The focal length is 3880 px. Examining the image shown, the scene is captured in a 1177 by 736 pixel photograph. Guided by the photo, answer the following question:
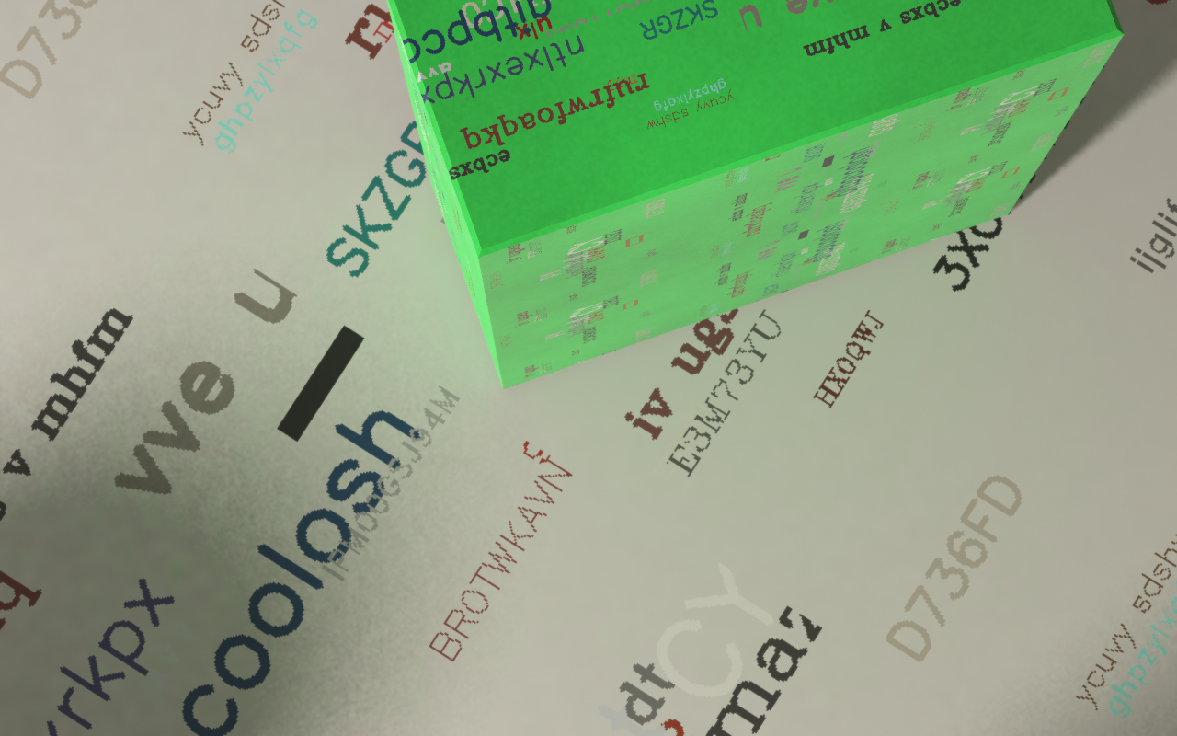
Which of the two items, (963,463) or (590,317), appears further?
(963,463)

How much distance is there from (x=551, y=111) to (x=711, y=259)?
84 mm

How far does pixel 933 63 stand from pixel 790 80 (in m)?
0.020

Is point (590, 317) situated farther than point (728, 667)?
No

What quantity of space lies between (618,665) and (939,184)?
11.2 cm

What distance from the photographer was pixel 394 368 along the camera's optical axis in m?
0.681

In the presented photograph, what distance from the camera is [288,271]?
683 millimetres

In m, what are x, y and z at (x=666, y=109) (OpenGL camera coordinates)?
(0.011, 0.035, -0.532)

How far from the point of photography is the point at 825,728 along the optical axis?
673 mm

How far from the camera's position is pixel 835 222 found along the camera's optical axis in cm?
61.8

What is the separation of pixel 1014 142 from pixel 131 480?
17.4 cm

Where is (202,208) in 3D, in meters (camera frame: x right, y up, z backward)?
(-0.068, 0.028, -0.684)

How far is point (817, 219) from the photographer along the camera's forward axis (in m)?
0.608

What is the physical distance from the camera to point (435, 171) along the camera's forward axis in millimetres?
615

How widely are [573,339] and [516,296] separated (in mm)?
69

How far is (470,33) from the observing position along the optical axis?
53.3 centimetres

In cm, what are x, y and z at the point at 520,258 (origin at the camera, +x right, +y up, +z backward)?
(-0.9, 1.5, -54.4)

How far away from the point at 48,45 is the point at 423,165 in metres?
0.070

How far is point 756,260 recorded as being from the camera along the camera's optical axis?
2.066 feet

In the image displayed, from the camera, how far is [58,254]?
2.242 feet
